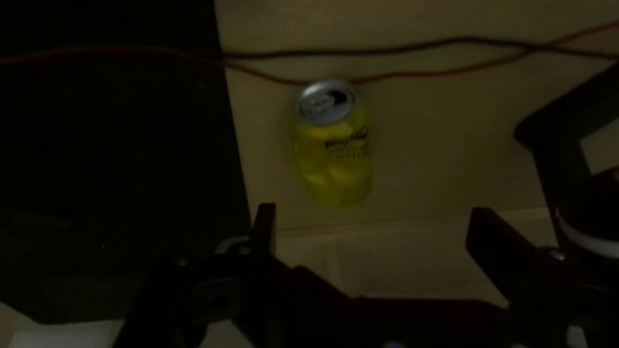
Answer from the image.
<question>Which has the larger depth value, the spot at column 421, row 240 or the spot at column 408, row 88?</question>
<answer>Of the spot at column 421, row 240 and the spot at column 408, row 88, the camera is farther from the spot at column 421, row 240.</answer>
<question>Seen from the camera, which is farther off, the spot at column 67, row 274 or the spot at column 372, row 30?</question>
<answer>Of the spot at column 67, row 274 and the spot at column 372, row 30, the one farther from the camera is the spot at column 67, row 274.</answer>
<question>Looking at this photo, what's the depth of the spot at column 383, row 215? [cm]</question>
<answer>The distance between the lens and the spot at column 383, row 215 is 49.2 centimetres.</answer>
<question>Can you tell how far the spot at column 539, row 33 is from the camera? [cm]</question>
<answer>In camera coordinates, the spot at column 539, row 33 has a depth of 30.2 centimetres.</answer>
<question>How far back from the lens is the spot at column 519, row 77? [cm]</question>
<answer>Along the camera's viewing axis, the spot at column 519, row 77 is 33.3 centimetres out.</answer>
